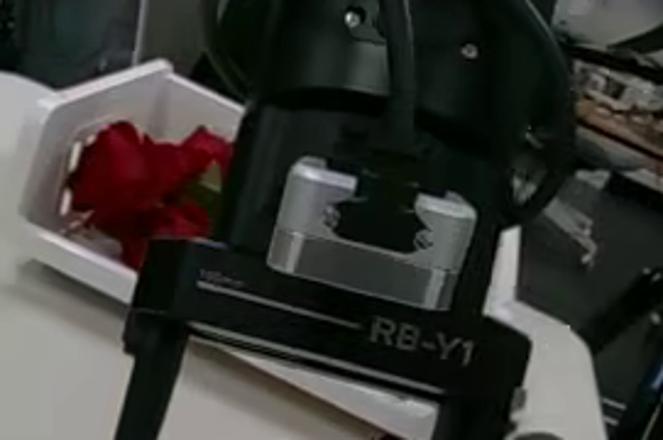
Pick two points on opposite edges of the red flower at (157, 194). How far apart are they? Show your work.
Physical span ≈ 10.2 cm
Opposite edges: (74, 171), (204, 207)
Span in the image = √((204 - 74)² + (207 - 171)²) = 135 px
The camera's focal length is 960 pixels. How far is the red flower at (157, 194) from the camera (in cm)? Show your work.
Depth = focal length · physical span / span in the image = 960 · 10.2 / 135 = 72.5 cm
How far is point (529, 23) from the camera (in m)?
0.284
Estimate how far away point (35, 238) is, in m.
0.684
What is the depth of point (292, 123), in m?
0.283
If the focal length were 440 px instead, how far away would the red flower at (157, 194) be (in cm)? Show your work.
Depth = focal length · physical span / span in the image = 440 · 10.2 / 135 = 33.2 cm
